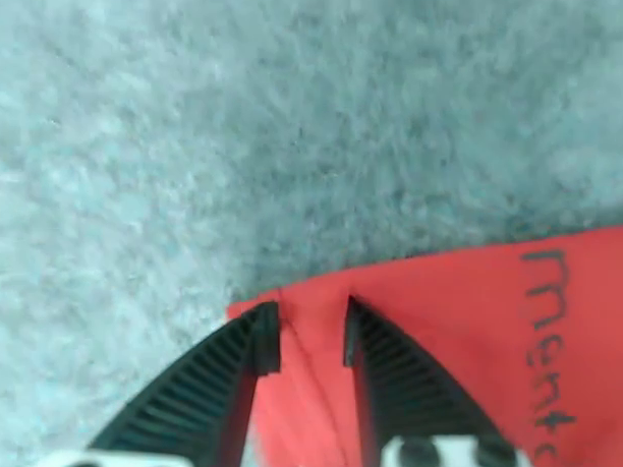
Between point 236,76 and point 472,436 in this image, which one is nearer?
point 472,436

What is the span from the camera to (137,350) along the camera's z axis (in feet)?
0.445

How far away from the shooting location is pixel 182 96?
116 millimetres

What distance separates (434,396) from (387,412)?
0.011 metres

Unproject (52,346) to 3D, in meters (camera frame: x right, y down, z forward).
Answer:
(-0.076, 0.033, 0.135)

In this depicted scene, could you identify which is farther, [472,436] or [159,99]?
[159,99]

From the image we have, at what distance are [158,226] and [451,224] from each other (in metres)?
0.080

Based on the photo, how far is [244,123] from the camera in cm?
11.8

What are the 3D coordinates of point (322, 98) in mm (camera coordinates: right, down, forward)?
(3, -34, 116)

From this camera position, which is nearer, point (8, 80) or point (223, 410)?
point (223, 410)

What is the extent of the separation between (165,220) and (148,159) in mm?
17

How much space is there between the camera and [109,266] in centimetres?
12.8

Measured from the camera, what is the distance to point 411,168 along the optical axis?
120 mm

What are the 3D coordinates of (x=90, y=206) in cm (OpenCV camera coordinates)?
(-6.0, -0.7, 12.4)

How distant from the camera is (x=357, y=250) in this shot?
0.127 metres

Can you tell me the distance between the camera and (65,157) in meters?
0.121

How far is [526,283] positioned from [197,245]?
0.091m

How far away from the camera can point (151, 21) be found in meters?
0.111

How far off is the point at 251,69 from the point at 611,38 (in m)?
0.087

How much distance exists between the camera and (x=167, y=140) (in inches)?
4.69

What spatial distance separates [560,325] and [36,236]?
14.8 centimetres
